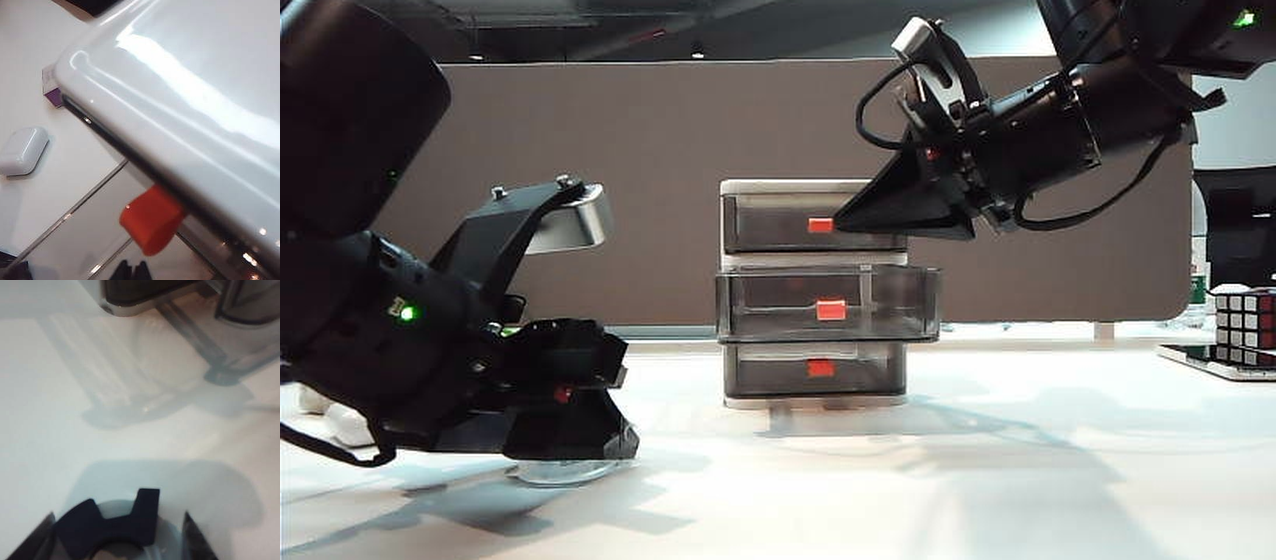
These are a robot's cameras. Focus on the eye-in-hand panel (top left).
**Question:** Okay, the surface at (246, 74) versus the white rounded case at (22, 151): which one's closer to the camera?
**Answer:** surface at (246, 74)

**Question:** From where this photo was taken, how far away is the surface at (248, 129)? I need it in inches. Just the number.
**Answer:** 3.2

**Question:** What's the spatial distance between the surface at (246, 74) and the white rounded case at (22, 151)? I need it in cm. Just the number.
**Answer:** 31.2

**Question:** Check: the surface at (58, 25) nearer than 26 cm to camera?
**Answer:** no

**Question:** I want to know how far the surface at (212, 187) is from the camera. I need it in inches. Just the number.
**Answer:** 3.0

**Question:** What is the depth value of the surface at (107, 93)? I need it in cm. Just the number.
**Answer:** 11.3

